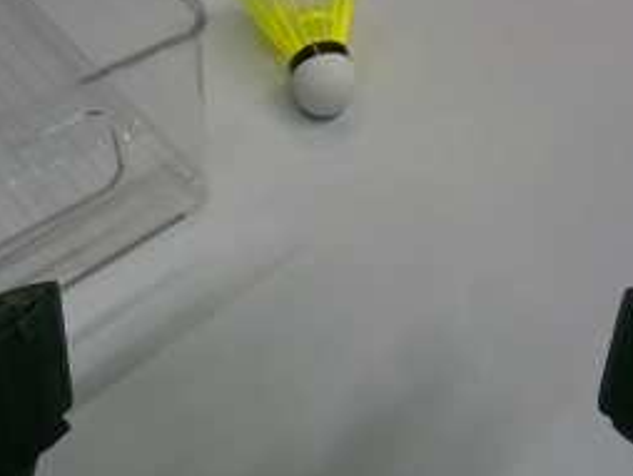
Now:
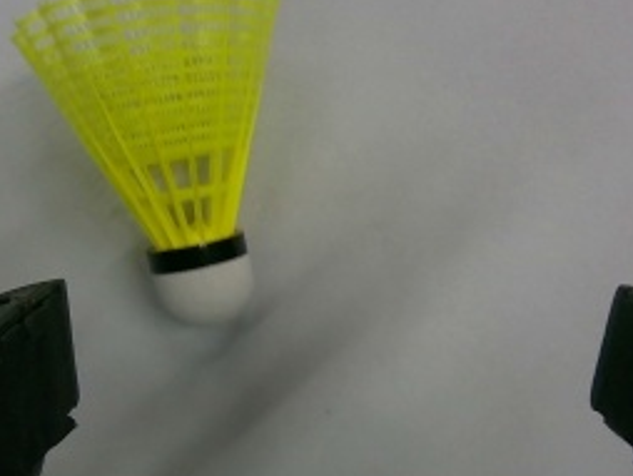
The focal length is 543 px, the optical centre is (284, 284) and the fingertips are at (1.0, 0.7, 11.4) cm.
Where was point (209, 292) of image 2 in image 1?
[325, 74]
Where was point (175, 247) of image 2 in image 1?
[300, 49]
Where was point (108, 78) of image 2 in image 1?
out of view
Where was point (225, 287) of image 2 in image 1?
[336, 73]
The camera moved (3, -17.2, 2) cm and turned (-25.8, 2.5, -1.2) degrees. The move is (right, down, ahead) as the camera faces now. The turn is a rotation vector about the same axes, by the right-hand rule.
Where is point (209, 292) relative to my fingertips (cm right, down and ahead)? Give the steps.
Same point in image 1: (325, 74)
Lens distortion: small
Without the rotation = (325, 74) rotated by (25.8, -2.5, 1.2) degrees = (321, -294)
Disparity in y = -294 - 292 = -586 px
Pixels from centre = -294 - 284 = -578 px
Depth = (focal length · move down - pixels from centre · move ahead) / disparity = (543 · (-17.2) - (-578) · 2) / (-586) = (-9339.6 - (-1156)) / (-586) = -8183.6 / (-586) = 14.0 cm
Right of the camera = (x - centre x) · depth / focal length = (209 - 284) · 14.0 / 543 = -1.9 cm
Down from the camera = (y - centre y) · depth / focal length = (292 - 284) · 14.0 / 543 = 0.2 cm
Offset = (right, down, depth) - fingertips = (-1.9, 0.2, 14.0) - (1.0, 0.7, 11.4) = (-2.9, -0.5, 2.6) cm
Between the fingers? no
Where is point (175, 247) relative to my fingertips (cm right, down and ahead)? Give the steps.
Same point in image 1: (300, 49)
Lens distortion: small
Without the rotation = (300, 49) rotated by (25.8, -2.5, 1.2) degrees = (288, -344)
Disparity in y = -344 - 247 = -591 px
Pixels from centre = -344 - 284 = -628 px
Depth = (focal length · move down - pixels from centre · move ahead) / disparity = (543 · (-17.2) - (-628) · 2) / (-591) = (-9339.6 - (-1256)) / (-591) = -8083.6 / (-591) = 13.7 cm
Right of the camera = (x - centre x) · depth / focal length = (175 - 284) · 13.7 / 543 = -2.8 cm
Down from the camera = (y - centre y) · depth / focal length = (247 - 284) · 13.7 / 543 = -0.9 cm
Offset = (right, down, depth) - fingertips = (-2.8, -0.9, 13.7) - (1.0, 0.7, 11.4) = (-3.8, -1.6, 2.3) cm
Between the fingers? no
